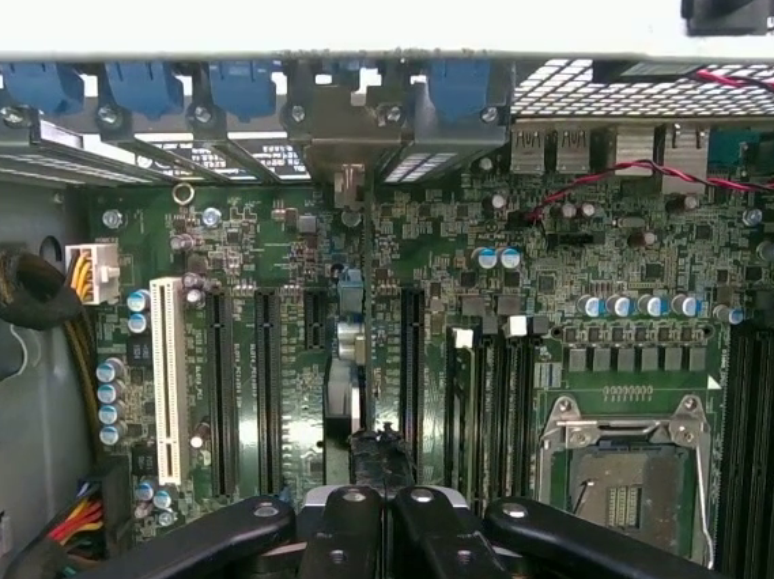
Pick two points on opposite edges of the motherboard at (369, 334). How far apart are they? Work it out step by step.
True size: about 29.1 cm
Opposite edges: (97, 323), (773, 352)
Size in the image = sqrt((773 - 97)^2 + (352 - 323)^2) = 677 px
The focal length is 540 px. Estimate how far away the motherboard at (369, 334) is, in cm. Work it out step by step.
Depth = focal length * true size / size in the image = 540 * 29.1 / 677 = 23.2 cm
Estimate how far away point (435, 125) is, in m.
0.115
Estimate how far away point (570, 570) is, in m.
0.089
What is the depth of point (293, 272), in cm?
22.7
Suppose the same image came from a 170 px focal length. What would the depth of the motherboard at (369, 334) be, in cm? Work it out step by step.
Depth = focal length * true size / size in the image = 170 * 29.1 / 677 = 7.3 cm
